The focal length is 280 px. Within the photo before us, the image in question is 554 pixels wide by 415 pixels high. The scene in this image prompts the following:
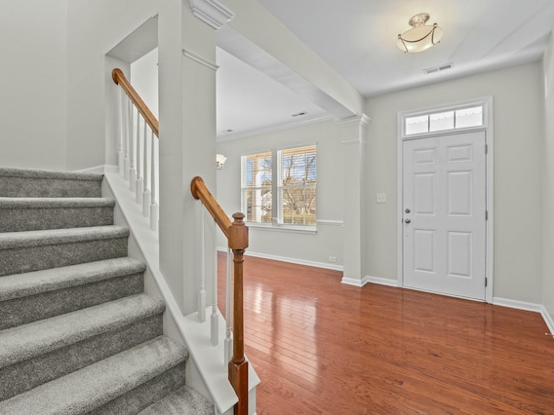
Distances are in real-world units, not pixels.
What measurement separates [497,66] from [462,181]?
1272 mm

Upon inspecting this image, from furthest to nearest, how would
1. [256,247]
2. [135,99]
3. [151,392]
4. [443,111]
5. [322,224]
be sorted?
[256,247]
[322,224]
[443,111]
[135,99]
[151,392]

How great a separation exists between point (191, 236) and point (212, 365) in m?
0.66

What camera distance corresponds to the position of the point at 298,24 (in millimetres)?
2409

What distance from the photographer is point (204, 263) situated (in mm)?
1597

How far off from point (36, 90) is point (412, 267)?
4601mm

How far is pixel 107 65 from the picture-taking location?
7.09 feet

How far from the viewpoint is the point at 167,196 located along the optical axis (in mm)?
1623

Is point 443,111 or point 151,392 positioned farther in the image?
point 443,111

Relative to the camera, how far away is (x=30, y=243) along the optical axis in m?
1.35

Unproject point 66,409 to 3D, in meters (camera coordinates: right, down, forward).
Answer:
(-0.75, 0.72, 0.99)

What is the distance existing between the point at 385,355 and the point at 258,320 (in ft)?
3.88

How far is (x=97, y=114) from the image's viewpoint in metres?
2.25

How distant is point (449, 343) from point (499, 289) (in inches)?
55.8

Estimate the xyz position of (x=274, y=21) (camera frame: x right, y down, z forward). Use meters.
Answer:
(-0.02, -1.51, 2.31)

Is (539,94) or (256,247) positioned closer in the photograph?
(539,94)

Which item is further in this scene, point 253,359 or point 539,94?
point 539,94

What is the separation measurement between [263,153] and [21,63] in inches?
148

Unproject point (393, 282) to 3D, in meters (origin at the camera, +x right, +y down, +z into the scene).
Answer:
(1.57, 1.03, 3.90)

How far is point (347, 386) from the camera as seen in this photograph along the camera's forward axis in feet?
5.96

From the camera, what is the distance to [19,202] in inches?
57.7

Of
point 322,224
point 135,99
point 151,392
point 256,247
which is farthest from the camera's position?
point 256,247

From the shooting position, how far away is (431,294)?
11.8 feet
